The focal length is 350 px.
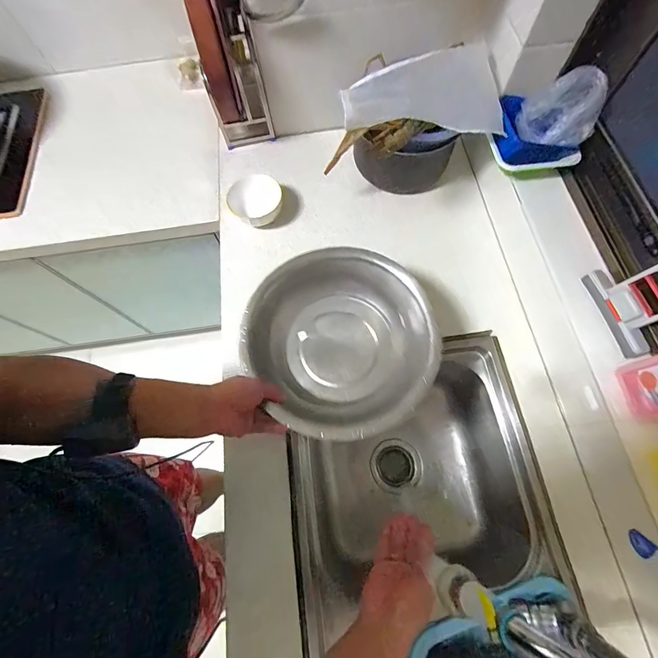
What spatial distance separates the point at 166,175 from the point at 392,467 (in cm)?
127.4

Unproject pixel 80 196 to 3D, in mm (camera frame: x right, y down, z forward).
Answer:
(-984, -525, 1369)

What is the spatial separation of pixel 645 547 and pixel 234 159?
105.5 centimetres

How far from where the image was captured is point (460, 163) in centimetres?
76.6

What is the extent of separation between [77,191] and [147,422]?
1362 mm

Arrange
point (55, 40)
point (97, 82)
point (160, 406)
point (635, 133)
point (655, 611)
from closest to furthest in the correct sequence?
point (160, 406) → point (655, 611) → point (635, 133) → point (55, 40) → point (97, 82)

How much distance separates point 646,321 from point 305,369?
524 millimetres

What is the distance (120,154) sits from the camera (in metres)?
1.245

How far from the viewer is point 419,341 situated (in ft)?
1.994

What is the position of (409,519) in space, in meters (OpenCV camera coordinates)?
(0.126, 0.296, 0.567)

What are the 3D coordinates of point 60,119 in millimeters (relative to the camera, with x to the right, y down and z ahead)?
(-873, -681, 1107)

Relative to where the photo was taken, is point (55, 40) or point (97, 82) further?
point (97, 82)

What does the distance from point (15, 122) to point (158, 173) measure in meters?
0.497

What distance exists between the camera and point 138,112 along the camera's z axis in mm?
1105

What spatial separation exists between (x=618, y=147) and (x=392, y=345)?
20.31 inches

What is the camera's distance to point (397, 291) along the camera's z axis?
0.622 m

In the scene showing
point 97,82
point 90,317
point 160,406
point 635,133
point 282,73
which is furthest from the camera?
point 90,317

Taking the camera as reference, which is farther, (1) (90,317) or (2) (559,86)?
(1) (90,317)

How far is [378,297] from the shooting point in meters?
0.633

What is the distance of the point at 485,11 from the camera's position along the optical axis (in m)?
0.606

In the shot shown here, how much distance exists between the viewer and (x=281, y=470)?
0.608m

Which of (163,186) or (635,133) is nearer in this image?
(635,133)

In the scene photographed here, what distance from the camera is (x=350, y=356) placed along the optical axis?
635 millimetres
